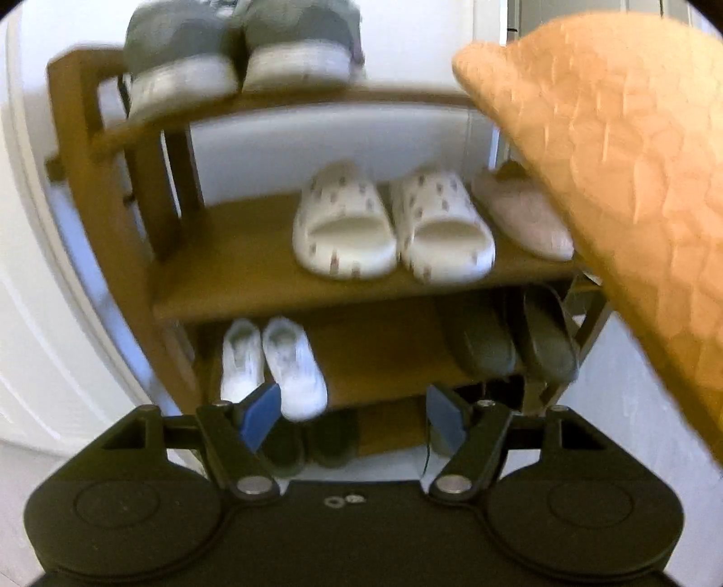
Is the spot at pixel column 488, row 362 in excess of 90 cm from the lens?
no
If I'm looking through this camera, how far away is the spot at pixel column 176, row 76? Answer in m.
0.144 m
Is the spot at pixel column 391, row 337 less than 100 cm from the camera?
yes
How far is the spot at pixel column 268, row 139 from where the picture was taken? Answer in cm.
51.4 cm
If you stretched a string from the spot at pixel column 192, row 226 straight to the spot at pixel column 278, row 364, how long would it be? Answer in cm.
23.5 cm
